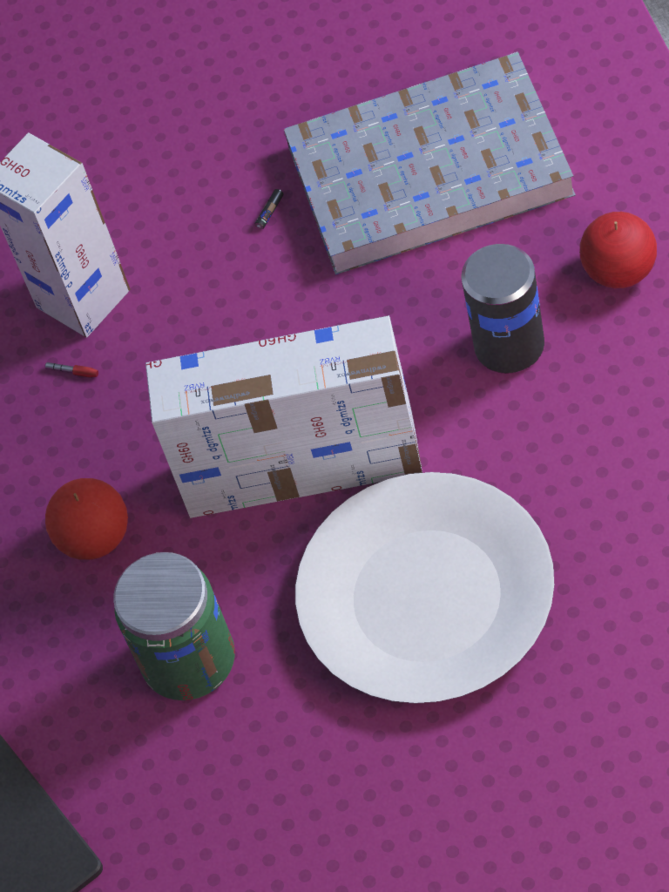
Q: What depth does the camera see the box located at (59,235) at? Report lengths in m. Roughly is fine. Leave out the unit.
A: 2.3
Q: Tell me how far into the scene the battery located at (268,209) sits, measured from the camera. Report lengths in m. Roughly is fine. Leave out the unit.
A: 2.5
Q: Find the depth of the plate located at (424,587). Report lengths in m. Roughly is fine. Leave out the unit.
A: 2.2
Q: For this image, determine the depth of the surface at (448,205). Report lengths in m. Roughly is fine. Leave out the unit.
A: 2.4
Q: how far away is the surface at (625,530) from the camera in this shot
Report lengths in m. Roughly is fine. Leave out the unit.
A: 2.2
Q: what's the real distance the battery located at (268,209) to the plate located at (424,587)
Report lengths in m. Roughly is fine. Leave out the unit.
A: 0.5
